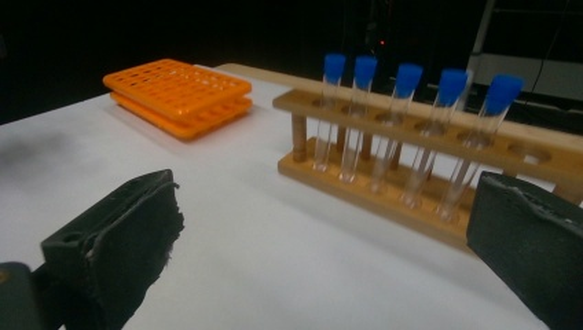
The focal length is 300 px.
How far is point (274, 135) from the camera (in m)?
0.39
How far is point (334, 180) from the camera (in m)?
0.28
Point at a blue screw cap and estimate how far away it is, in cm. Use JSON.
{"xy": [454, 77], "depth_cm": 18.8}
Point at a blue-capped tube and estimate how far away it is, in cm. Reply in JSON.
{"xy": [365, 68], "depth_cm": 22.4}
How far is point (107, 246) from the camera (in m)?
0.06
